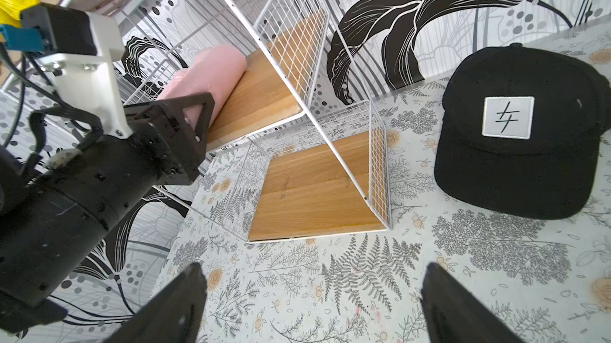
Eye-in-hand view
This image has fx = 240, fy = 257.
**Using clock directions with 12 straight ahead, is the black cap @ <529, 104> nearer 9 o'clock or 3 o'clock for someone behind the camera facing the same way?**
3 o'clock

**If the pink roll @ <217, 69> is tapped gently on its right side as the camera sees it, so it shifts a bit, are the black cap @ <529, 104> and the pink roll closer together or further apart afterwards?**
further apart

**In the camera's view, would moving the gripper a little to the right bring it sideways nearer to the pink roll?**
no

